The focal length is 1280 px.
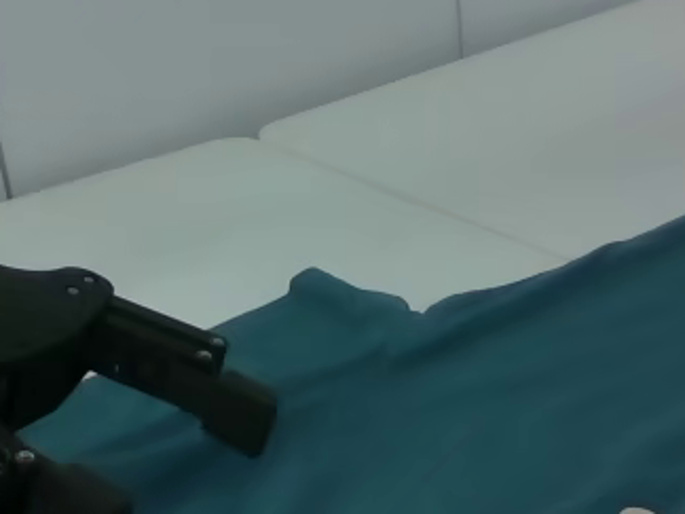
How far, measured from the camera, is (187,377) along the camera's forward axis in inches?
15.22

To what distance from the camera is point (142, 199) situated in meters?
0.834

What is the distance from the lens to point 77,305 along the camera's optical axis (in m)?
0.375

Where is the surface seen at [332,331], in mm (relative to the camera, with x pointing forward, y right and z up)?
(616, -5, -36)

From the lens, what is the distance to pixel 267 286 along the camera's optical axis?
68.2 centimetres

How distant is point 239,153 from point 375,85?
0.535 ft

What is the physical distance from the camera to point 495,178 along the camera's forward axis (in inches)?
30.80

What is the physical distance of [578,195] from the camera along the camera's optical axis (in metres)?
0.740

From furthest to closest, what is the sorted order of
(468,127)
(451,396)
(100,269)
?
(468,127) → (100,269) → (451,396)

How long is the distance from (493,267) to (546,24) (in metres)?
0.465

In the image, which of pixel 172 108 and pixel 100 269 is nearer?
pixel 100 269

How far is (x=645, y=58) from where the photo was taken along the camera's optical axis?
96.1 centimetres

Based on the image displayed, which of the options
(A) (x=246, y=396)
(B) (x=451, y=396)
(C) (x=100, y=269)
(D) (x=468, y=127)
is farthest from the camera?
(D) (x=468, y=127)

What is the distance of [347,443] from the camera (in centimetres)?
51.0

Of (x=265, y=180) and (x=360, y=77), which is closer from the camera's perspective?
(x=265, y=180)

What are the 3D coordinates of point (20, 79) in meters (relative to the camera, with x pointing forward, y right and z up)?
(0.865, -0.221, 0.122)

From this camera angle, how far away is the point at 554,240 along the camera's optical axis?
2.259 feet

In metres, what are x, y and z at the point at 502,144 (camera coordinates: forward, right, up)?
(0.837, 0.102, 0.072)

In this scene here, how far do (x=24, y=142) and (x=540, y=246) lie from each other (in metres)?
0.388

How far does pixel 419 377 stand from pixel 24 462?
0.271 meters

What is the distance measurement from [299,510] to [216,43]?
529mm

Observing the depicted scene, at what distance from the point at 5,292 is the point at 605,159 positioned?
49.5cm

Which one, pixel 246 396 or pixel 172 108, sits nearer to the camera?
pixel 246 396
